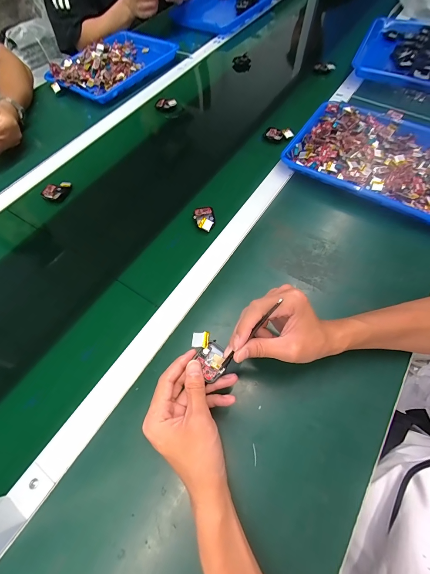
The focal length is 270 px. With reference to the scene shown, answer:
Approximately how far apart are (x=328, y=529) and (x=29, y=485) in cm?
34.2

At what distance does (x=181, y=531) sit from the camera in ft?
0.937

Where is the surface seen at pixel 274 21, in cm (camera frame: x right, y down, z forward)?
(22.6, -101.2, 104.9)

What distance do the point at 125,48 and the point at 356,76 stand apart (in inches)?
26.40

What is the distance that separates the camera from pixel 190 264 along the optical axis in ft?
1.502

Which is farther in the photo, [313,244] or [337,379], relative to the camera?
[313,244]

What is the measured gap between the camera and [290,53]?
56.86 inches

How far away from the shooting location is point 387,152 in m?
0.548

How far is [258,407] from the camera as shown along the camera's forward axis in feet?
1.129

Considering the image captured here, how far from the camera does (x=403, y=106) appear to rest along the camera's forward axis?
0.648m

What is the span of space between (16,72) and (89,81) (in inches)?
6.75

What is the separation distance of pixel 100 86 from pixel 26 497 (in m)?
0.867

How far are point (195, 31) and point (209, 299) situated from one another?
921mm

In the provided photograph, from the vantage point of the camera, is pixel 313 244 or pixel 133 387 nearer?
pixel 133 387

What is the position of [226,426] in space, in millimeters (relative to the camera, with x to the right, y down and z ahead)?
(14, 175, 334)

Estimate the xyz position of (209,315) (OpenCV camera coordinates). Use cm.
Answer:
(-0.9, 4.4, 40.0)

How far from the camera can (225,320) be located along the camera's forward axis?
1.312 feet

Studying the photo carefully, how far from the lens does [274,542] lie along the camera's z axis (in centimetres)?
28.4

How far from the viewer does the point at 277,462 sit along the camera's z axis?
319mm

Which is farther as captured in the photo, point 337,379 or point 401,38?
point 401,38

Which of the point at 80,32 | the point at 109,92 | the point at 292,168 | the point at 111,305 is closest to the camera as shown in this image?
the point at 111,305

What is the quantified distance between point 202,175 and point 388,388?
4.595ft

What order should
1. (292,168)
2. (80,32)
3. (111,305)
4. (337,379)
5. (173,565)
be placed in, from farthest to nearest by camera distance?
(80,32) → (292,168) → (111,305) → (337,379) → (173,565)
